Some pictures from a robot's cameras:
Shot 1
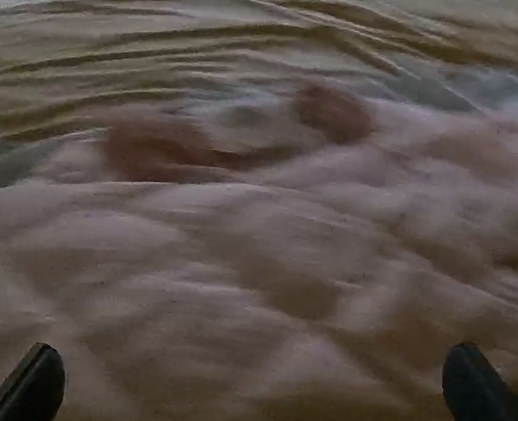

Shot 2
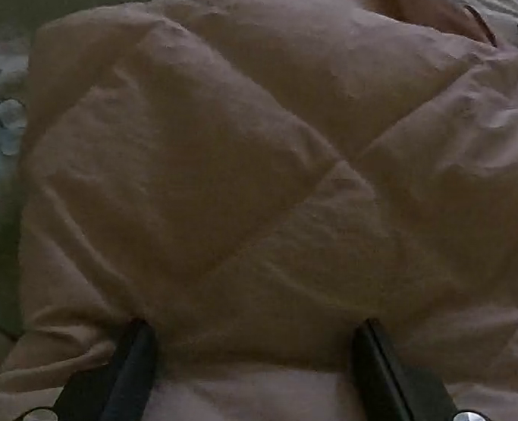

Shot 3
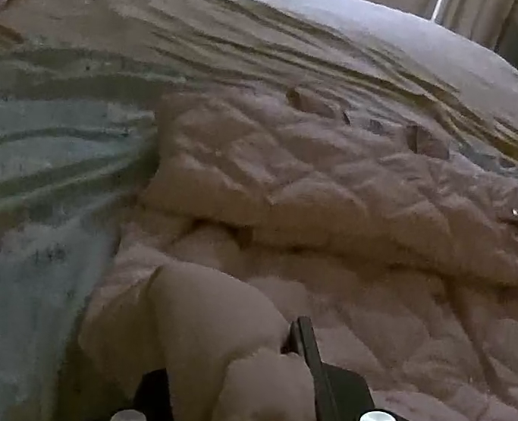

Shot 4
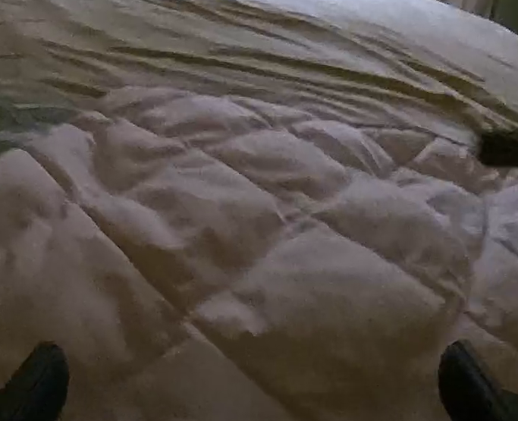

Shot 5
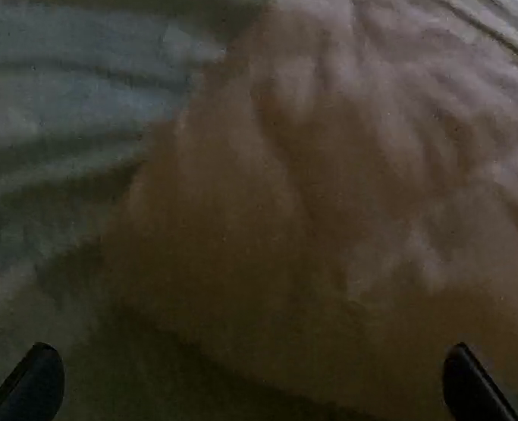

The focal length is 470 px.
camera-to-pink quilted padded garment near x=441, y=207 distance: 150 mm
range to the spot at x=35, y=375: 90 mm
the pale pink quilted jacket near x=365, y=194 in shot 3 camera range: 385 mm
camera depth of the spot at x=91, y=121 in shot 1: 462 mm
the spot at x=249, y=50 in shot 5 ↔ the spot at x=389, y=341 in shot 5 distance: 118 mm
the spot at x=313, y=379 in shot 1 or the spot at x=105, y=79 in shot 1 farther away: the spot at x=105, y=79 in shot 1
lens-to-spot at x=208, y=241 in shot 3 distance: 349 mm
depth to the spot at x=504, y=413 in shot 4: 79 mm
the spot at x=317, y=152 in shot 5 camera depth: 150 mm
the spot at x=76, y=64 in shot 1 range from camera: 574 mm
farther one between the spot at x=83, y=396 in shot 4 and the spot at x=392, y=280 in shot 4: the spot at x=392, y=280 in shot 4
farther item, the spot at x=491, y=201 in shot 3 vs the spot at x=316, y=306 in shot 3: the spot at x=491, y=201 in shot 3
